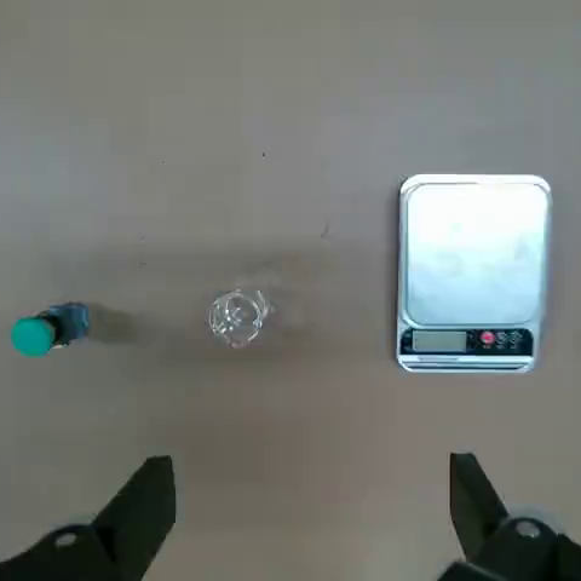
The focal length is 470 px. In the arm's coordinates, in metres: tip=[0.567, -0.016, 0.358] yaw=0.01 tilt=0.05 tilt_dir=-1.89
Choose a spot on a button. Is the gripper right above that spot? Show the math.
Button: at (41, 331)
Spot straight below the gripper: (340, 289)
Error right in the picture ≈ -0.274 m
Error up in the picture ≈ -0.023 m
Picture right, in the arm's axes = (cos(yaw), sin(yaw)) = (cos(0.01), sin(0.01)) = (1.000, 0.010)
Picture up, in the arm's axes = (-sin(yaw), cos(yaw)) = (-0.010, 1.000)
Move = error right · picture right + error up · picture up = -0.274 · (1.000, 0.010) + (-0.023) · (-0.010, 1.000) = (-0.274, -0.026) m
Goal = tip + move = (0.567, -0.016) + (-0.274, -0.026) = (0.293, -0.042) m
Distance to move = √((-0.274)² + (-0.026)²) = 0.275 m
Lined up (within 0.02 m)? 0.275 ≥ 0.02, so no
